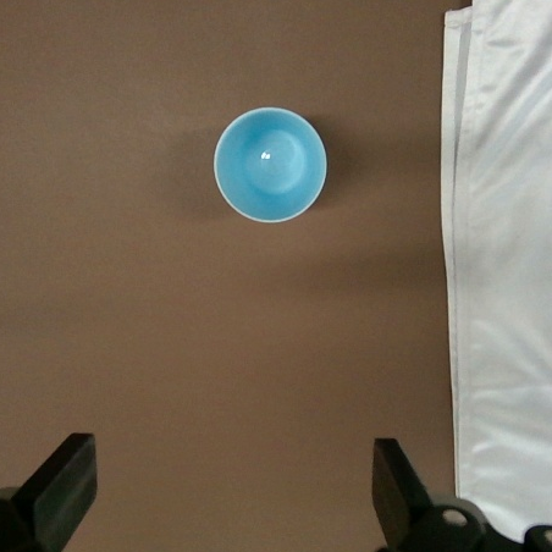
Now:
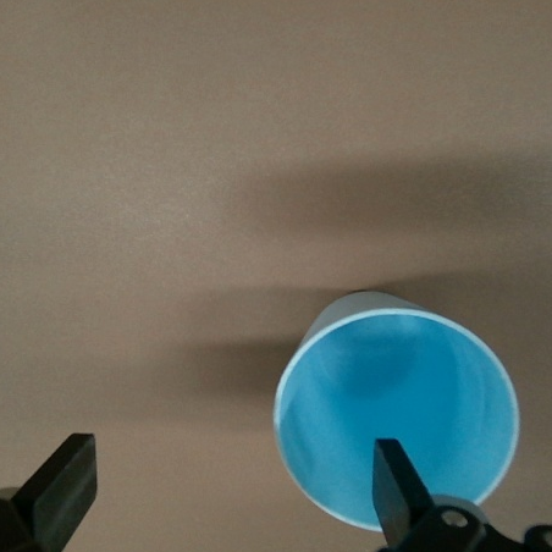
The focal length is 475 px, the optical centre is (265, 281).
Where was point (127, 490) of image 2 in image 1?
[140, 263]
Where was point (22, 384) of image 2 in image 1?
[72, 199]
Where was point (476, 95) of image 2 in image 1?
[331, 6]
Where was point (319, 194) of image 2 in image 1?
[245, 69]
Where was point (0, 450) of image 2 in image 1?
[60, 243]
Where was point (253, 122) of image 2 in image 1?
[204, 26]
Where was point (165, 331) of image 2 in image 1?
[158, 159]
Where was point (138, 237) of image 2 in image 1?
[139, 100]
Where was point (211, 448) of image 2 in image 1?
[189, 232]
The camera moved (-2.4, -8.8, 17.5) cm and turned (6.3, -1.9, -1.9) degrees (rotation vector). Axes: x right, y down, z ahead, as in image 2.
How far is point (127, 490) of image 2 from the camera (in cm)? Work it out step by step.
In image 1: (140, 263)
Lens distortion: small
Corrected for the turn = (140, 263) rotated by (-6.3, 1.9, 1.9) degrees = (156, 311)
Shift in y = 311 − 490 = -179 px
Pixels from centre = 311 − 281 = 30 px
Depth = (focal length × move down − pixels from centre × move ahead) / shift = (475 × (-8.8) − 30 × 17.5) / (-179) = (-4180 − 525) / (-179) = -4705 / (-179) = 26.3 cm
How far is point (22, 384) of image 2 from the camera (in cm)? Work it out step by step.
In image 1: (72, 199)
Lens distortion: small
Corrected for the turn = (72, 199) rotated by (-6.3, 1.9, 1.9) degrees = (94, 247)
Shift in y = 247 − 384 = -137 px
Pixels from centre = 247 − 281 = -34 px
Depth = (focal length × move down − pixels from centre × move ahead) / shift = (475 × (-8.8) − (-34) × 17.5) / (-137) = (-4180 − (-595)) / (-137) = -3585 / (-137) = 26.2 cm
